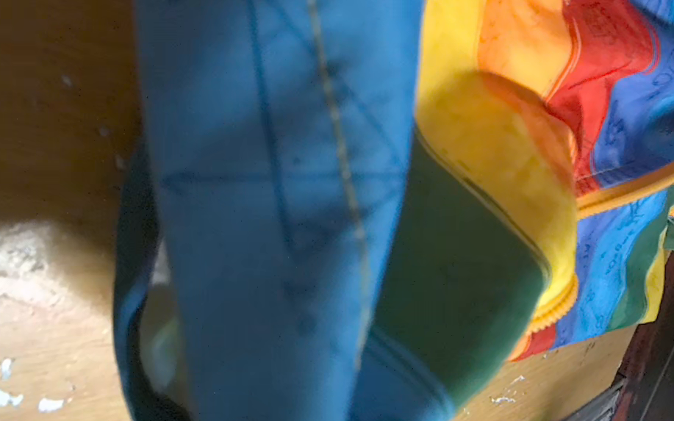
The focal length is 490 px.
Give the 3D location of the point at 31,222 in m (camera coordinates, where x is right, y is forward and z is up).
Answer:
(-0.071, 0.104, -0.003)

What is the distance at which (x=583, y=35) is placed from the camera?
0.700ft

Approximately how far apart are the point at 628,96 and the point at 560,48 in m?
0.06

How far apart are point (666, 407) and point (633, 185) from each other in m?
0.62

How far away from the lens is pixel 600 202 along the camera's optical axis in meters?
0.25

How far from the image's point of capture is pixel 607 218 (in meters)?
0.30

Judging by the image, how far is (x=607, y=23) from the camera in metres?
0.23

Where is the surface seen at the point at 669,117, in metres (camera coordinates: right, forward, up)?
(0.159, 0.276, 0.045)

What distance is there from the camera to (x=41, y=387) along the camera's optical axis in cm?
12.2

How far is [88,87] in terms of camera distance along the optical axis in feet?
0.34

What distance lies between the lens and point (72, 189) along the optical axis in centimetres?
10.8

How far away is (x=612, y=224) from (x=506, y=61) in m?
0.16

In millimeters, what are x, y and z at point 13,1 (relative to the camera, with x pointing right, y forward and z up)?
(-64, 85, 39)

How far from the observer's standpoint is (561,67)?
0.682 feet

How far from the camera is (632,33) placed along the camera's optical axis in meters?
0.24
